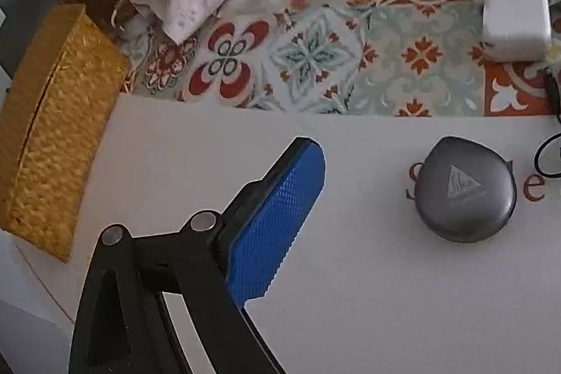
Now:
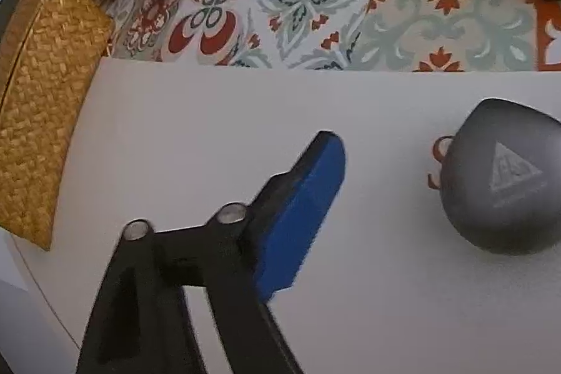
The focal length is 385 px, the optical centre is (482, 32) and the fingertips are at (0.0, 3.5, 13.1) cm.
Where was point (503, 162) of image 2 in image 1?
[455, 178]
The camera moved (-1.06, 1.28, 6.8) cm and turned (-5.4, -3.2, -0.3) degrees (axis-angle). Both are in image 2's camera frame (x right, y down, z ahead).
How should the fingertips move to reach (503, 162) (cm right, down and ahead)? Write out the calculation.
Same point in image 1: (455, 178)
Lens distortion: too large to triangulate
Depth ≈ 12.5 cm
Right of the camera ≈ 0.7 cm
Down from the camera ≈ 4.4 cm
Offset = (right, down, depth) - fingertips = (0.7, 4.4, 12.5) - (0.0, 3.5, 13.1) = (0.7, 0.9, -0.6) cm
Between the fingers? yes
